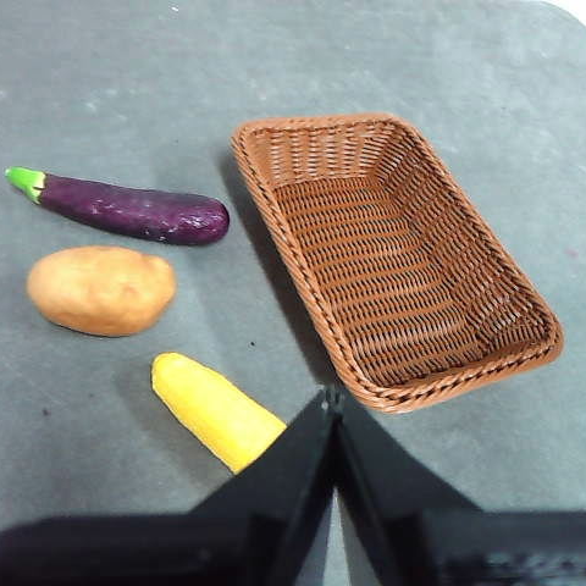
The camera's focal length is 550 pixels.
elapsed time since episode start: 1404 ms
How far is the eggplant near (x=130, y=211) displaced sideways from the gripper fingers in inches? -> left 6.3
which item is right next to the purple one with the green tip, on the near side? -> the potato-like item
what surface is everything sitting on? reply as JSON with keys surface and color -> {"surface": "flat tabletop or floor", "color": "grey"}
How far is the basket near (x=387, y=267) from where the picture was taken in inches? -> 20.1
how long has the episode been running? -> The episode has been running for 1404 ms.
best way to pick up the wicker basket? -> Pinch the rim from above
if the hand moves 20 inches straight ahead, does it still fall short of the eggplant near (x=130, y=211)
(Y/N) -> N
